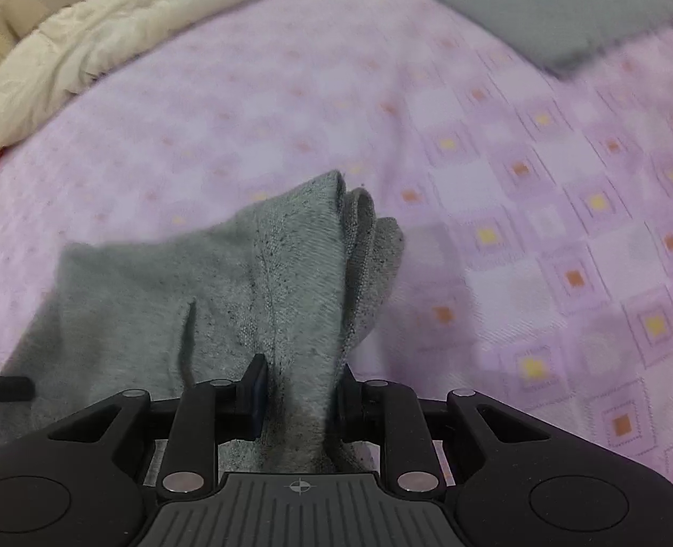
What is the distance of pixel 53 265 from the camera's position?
1.115 feet

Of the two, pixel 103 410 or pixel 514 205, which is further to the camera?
pixel 514 205

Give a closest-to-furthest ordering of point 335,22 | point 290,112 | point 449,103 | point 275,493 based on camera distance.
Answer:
point 275,493 → point 449,103 → point 290,112 → point 335,22

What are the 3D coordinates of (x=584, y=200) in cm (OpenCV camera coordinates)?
(14.1, -4.1, 19.1)

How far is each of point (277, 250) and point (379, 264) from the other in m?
0.042

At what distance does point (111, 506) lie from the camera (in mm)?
45

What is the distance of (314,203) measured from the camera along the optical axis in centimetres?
16.3

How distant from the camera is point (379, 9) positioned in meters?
0.361

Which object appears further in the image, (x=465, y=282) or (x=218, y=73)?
(x=218, y=73)

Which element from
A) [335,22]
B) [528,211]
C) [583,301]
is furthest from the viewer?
[335,22]

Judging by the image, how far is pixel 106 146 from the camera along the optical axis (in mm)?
428

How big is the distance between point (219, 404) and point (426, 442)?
0.050 m

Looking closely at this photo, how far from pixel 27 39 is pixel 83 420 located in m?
1.492

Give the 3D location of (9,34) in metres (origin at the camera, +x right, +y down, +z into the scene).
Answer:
(-1.375, -1.063, 1.034)

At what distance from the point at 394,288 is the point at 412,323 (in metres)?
0.022

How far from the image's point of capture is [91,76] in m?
0.625

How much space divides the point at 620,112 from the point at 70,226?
51.7 cm

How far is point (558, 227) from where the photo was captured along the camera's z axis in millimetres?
190

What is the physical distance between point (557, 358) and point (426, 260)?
8.5 cm

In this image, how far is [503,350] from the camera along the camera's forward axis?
171 mm

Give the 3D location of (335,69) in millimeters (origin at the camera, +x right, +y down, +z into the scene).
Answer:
(2, -183, 324)

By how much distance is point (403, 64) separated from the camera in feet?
0.968

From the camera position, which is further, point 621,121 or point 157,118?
point 157,118
